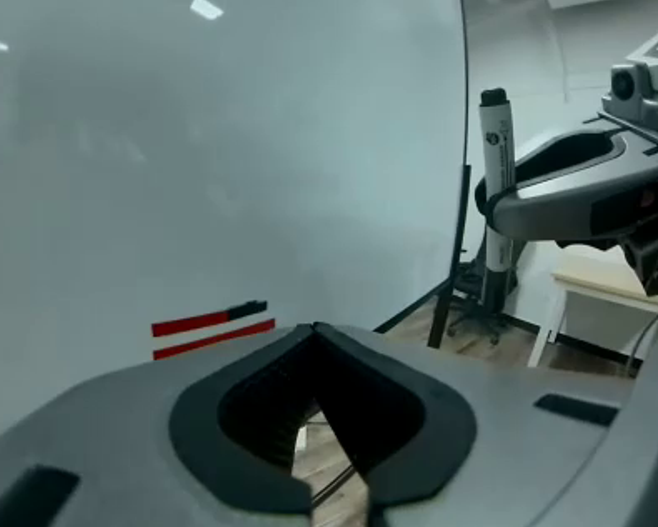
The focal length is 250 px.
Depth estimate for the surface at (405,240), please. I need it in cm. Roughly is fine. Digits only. 41
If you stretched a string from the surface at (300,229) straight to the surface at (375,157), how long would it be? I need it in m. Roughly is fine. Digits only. 0.14
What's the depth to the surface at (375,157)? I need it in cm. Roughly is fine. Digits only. 29
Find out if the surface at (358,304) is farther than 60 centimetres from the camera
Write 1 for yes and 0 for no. 0
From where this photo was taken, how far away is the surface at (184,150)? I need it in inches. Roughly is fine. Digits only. 5
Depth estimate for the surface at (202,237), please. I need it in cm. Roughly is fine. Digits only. 16
